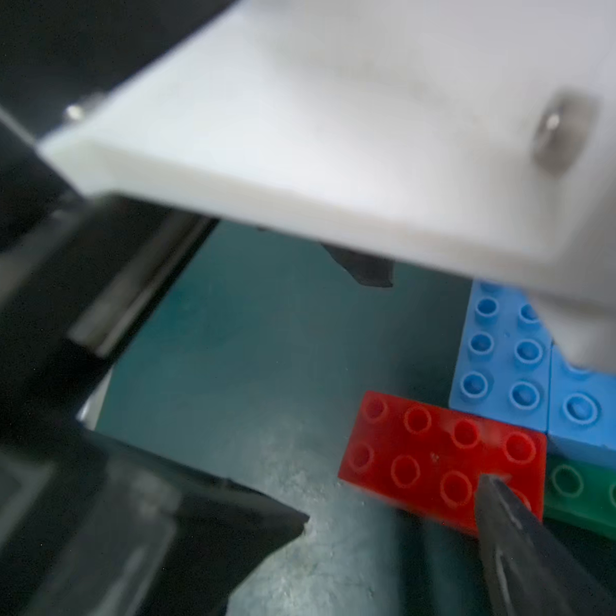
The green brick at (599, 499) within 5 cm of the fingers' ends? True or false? False.
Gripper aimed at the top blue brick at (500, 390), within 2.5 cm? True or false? False.
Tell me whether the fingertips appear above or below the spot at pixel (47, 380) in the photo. Below.
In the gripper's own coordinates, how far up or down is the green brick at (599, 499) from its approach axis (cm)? 2.1 cm down.
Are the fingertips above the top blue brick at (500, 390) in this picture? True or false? False.
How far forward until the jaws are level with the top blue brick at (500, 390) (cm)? 4.5 cm.
